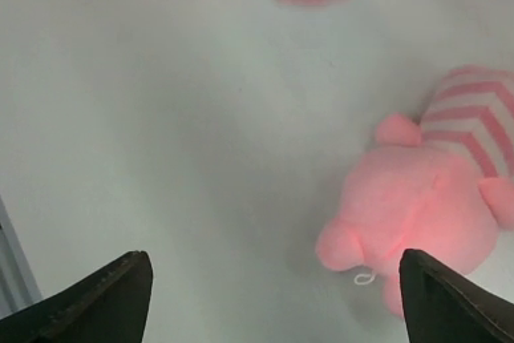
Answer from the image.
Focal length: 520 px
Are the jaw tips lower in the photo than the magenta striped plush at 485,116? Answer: Yes
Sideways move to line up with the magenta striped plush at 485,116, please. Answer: Right: 14.5 centimetres
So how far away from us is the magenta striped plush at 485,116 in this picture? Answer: 35.3 centimetres
